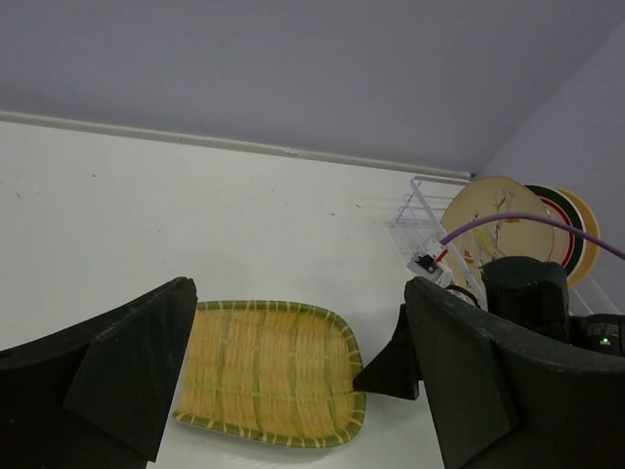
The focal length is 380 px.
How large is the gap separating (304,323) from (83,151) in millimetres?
393

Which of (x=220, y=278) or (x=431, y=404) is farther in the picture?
(x=220, y=278)

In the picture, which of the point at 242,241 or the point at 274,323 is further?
the point at 242,241

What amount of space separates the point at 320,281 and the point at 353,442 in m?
0.22

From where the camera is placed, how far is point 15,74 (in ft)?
1.70

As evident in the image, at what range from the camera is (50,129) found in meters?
0.54

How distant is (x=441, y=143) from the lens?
88.9 cm

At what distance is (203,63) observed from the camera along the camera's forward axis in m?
0.58

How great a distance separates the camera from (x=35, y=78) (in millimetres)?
528

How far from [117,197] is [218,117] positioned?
0.787 feet

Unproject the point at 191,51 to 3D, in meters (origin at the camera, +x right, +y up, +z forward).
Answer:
(-0.182, 0.278, 0.558)

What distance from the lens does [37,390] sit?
0.07 m

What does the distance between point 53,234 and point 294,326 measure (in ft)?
1.00

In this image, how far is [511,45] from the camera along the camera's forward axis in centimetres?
71.1

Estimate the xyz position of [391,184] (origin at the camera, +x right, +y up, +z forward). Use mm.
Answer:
(161, 119, 814)

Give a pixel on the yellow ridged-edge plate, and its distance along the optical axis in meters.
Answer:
(269, 371), 0.432 meters

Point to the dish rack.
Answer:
(415, 210)

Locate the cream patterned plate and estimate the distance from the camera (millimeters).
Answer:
(498, 225), 614 millimeters

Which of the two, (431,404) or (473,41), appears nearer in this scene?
(431,404)

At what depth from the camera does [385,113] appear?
76.5cm
